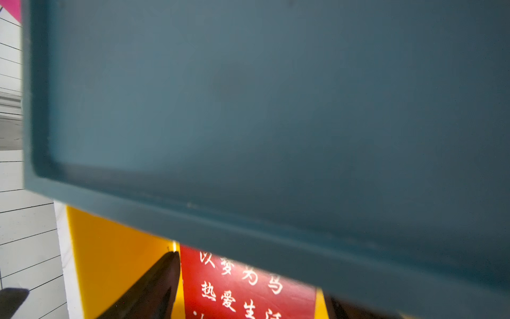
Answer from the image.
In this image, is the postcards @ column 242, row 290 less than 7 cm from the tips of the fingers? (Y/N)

Y

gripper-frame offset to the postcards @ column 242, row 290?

0.5 cm left, 4.0 cm down and 0.9 cm forward

